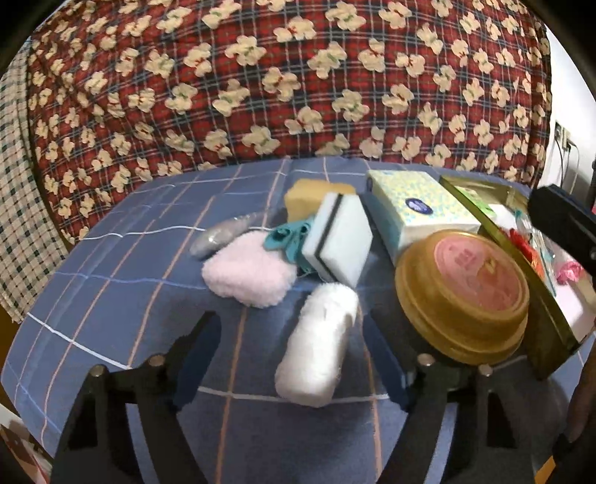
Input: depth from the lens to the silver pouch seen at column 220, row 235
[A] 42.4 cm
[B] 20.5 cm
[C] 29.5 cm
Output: B
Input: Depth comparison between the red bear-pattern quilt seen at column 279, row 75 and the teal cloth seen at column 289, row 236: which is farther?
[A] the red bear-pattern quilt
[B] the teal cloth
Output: A
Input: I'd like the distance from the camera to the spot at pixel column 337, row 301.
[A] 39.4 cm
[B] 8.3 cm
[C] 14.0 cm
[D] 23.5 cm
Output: C
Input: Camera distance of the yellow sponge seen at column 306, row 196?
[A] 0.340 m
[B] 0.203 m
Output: B
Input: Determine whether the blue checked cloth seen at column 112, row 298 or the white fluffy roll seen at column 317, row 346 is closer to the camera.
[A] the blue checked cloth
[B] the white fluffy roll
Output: B
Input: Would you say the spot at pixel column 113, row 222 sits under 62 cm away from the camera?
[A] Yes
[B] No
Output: A
